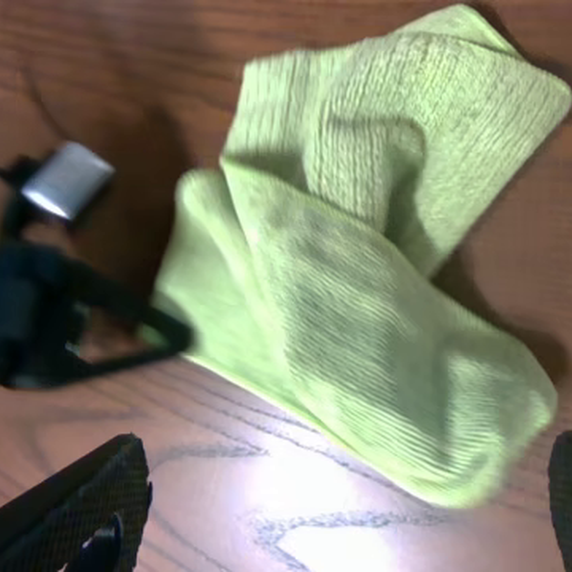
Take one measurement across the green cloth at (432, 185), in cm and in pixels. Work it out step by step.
Actual size: about 21.2 cm
Endpoints: (294, 412), (515, 52)
Size in the image = sqrt((515 - 294)^2 + (412 - 52)^2) = 422 px
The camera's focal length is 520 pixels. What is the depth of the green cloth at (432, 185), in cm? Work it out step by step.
Distance = focal length * actual size / size in the image = 520 * 21.2 / 422 = 26.1 cm
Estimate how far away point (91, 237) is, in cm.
34.0
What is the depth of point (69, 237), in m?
0.343
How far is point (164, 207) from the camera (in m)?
0.322
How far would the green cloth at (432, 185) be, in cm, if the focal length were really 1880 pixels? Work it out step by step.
Distance = focal length * actual size / size in the image = 1880 * 21.2 / 422 = 94.4 cm
